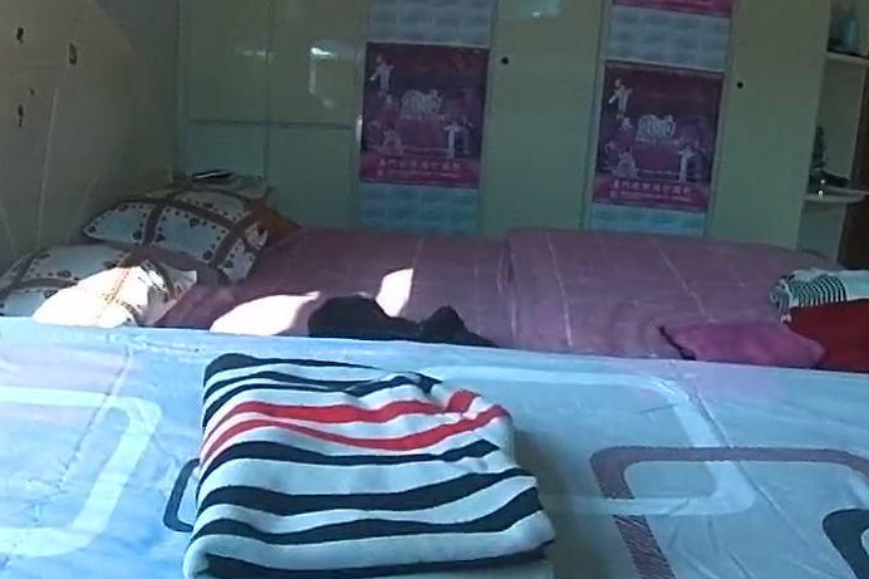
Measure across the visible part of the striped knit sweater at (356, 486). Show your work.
Real span ≈ 21.0 cm
Opposite edges: (200, 474), (540, 502)
Span in the image = √((540 − 200)² + (502 − 474)²) = 341 px
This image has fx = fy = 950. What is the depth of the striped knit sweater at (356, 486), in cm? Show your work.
Depth = focal length × real span / span in the image = 950 × 21.0 / 341 = 58.5 cm
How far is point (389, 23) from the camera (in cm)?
275.0
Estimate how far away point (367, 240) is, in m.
2.420
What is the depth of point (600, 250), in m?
2.316
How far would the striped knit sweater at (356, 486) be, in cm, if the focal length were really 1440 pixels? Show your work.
Depth = focal length × real span / span in the image = 1440 × 21.0 / 341 = 88.7 cm
